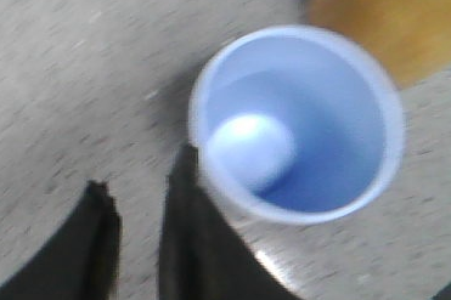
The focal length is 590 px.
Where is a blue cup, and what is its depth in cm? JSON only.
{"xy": [297, 122], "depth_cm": 31.3}
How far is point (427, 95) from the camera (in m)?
0.343
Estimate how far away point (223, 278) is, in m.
0.083
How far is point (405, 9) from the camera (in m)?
0.243
